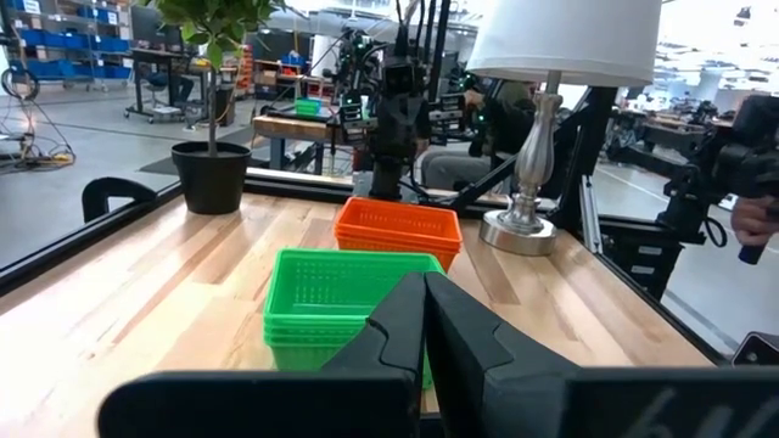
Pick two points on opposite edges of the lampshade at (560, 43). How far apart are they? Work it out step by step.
Actual span ≈ 23.1 cm
Opposite edges: (475, 43), (656, 43)
Apparent span = 656 - 475 = 181 px
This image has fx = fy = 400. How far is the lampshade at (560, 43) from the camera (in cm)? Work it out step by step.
Distance = focal length × actual span / apparent span = 400 × 23.1 / 181 = 51.0 cm
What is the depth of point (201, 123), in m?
5.279
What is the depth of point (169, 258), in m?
0.493
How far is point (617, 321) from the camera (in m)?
0.479
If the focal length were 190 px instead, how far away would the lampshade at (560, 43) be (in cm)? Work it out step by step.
Distance = focal length × actual span / apparent span = 190 × 23.1 / 181 = 24.2 cm
